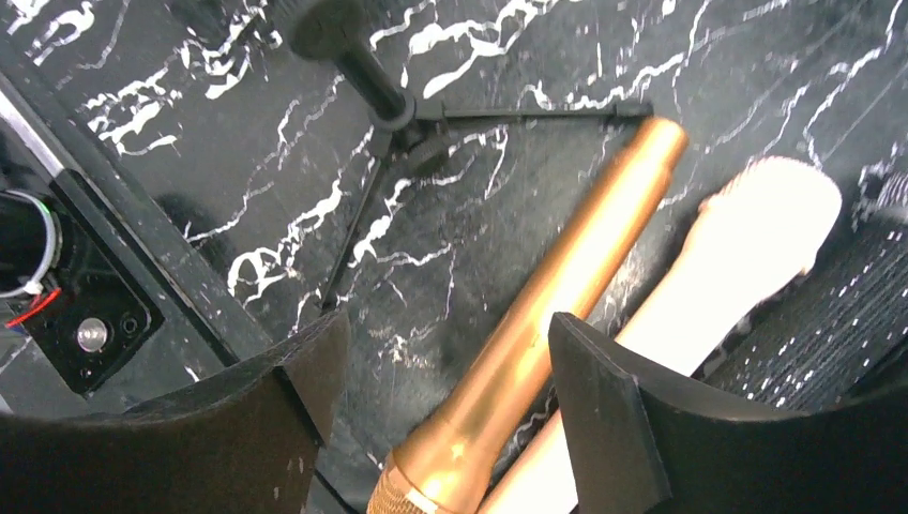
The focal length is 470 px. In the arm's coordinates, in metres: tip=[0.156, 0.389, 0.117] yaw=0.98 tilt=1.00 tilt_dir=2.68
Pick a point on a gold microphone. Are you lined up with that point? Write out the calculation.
Gold microphone: pixel (436, 475)
Where the gripper would land if lowered vertically: (473, 316)
Offset right in the image ≈ -0.012 m
Offset up in the image ≈ -0.070 m
Image right, in the arm's axes = (cos(yaw), sin(yaw)) = (cos(0.98), sin(0.98)) = (0.557, 0.830)
Image up, in the arm's axes = (-sin(yaw), cos(yaw)) = (-0.830, 0.557)
Move = offset right * image right + offset up * image up = -0.012 * (0.557, 0.830) + (-0.070) * (-0.830, 0.557) = (0.051, -0.049) m
Target = tip + move = (0.156, 0.389) + (0.051, -0.049) = (0.207, 0.340) m
Length of the move = sqrt(0.051^2 + (-0.049)^2) = 0.071 m
Lined up (within 0.02 m)? 0.071 >= 0.02, so no
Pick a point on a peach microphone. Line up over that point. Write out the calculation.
Peach microphone: pixel (765, 222)
Where the gripper would land if lowered vertically: (473, 316)
Offset right in the image ≈ 0.126 m
Offset up in the image ≈ 0.038 m
Image right, in the arm's axes = (cos(yaw), sin(yaw)) = (cos(0.98), sin(0.98)) = (0.557, 0.830)
Image up, in the arm's axes = (-sin(yaw), cos(yaw)) = (-0.830, 0.557)
Move = offset right * image right + offset up * image up = 0.126 * (0.557, 0.830) + 0.038 * (-0.830, 0.557) = (0.039, 0.126) m
Target = tip + move = (0.156, 0.389) + (0.039, 0.126) = (0.195, 0.515) m
Length of the move = sqrt(0.039^2 + 0.126^2) = 0.132 m
Lined up before the move (within 0.02 m)? 0.132 >= 0.02, so no
